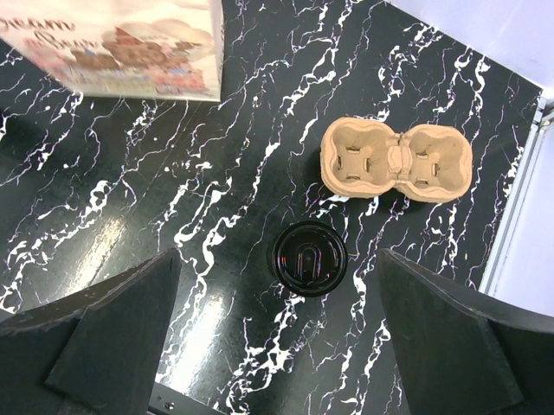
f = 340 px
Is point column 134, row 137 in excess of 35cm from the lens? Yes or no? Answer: yes
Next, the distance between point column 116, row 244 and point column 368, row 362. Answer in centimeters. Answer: Close to 38.8cm.
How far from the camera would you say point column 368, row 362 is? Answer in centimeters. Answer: Its depth is about 47.9cm.
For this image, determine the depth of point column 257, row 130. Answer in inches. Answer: Estimated at 20.3in.
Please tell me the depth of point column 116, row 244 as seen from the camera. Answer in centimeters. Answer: The depth is 46.0cm.
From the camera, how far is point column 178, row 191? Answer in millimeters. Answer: 483mm, roughly.
